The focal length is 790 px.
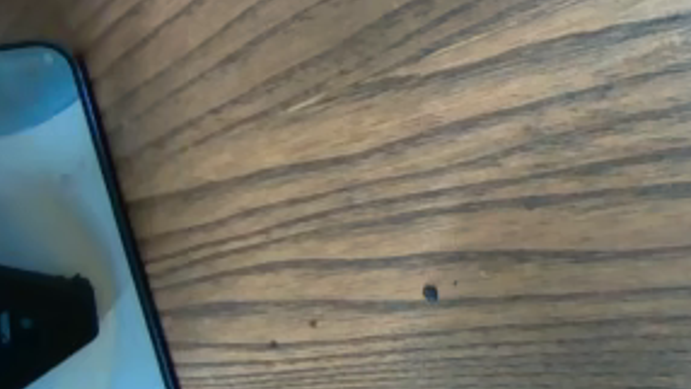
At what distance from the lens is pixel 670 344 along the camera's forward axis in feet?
0.406

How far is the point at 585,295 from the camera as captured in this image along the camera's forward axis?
13.3 cm

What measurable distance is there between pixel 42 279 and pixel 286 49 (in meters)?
0.091

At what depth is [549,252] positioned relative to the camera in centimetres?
13.6

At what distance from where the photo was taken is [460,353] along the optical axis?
0.157 m

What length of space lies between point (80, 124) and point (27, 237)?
0.032 m

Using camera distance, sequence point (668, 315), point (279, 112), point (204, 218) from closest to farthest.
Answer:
point (668, 315) < point (279, 112) < point (204, 218)

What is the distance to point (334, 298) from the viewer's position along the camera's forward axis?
0.179 metres

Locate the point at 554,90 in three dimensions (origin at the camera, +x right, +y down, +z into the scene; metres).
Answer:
(0.035, -0.017, 0.127)

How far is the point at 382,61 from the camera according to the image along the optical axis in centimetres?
15.2

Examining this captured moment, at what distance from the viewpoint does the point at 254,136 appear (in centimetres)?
18.3

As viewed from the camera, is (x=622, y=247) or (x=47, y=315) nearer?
(x=622, y=247)

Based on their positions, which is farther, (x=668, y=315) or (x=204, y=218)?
(x=204, y=218)

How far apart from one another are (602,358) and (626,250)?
2.2cm

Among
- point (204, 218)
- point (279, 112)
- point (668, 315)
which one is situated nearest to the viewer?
point (668, 315)

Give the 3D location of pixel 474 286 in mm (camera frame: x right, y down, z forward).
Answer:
(25, 18, 150)

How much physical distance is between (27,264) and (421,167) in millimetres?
111

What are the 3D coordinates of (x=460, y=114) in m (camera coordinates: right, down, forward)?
(0.021, -0.015, 0.142)

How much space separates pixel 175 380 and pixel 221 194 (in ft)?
0.216

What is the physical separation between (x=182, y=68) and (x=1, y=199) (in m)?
0.056

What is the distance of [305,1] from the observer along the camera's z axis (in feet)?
0.531

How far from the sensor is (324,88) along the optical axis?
164mm
